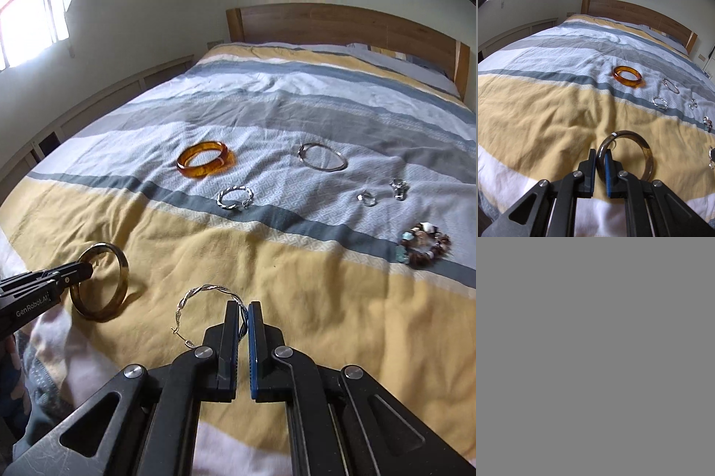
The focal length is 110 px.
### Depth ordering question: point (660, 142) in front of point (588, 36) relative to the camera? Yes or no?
Yes.

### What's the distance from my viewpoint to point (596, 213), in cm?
Roughly 9 cm from the viewpoint.

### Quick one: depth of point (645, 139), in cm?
Point (645, 139) sits about 16 cm away.

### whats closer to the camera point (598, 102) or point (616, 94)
The nearer one is point (598, 102).

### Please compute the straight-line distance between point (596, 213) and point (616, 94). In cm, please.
Looks like 20 cm.

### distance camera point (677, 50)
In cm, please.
The depth is 97 cm.

